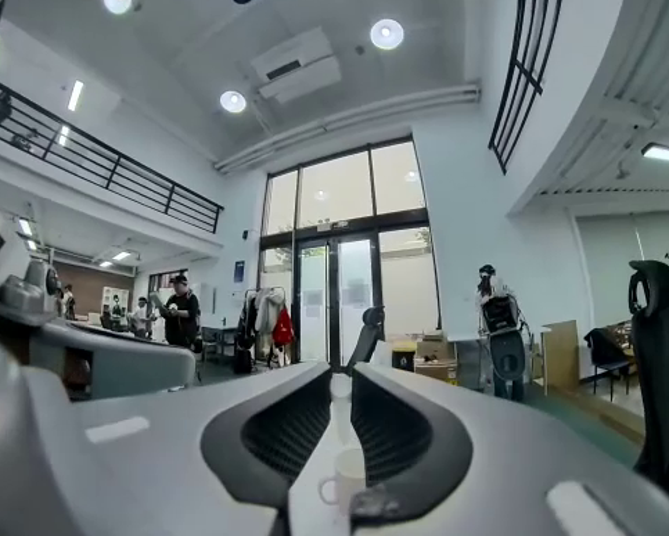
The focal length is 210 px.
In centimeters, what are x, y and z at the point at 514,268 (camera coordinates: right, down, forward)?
(248.5, 1.8, 233.8)

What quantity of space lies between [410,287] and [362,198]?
1.858 m

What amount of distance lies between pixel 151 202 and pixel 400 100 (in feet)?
17.014

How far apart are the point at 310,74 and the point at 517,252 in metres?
4.430

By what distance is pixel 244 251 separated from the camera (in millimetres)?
4267

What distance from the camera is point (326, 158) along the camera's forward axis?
4.315 m

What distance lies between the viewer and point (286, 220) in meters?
4.410

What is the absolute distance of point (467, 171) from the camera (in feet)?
9.176

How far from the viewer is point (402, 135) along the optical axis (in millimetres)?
3622

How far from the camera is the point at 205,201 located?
14.413ft

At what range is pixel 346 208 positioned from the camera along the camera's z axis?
3881 mm

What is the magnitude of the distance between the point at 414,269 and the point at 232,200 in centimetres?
446.4

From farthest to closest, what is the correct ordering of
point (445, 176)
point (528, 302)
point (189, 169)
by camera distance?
1. point (189, 169)
2. point (445, 176)
3. point (528, 302)

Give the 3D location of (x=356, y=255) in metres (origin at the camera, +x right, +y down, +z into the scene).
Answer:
(0.391, -0.220, 3.656)

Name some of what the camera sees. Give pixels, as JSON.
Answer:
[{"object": "cup", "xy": [344, 478]}]

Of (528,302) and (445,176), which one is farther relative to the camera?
(445,176)

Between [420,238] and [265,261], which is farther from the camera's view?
[265,261]

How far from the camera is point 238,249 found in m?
4.339
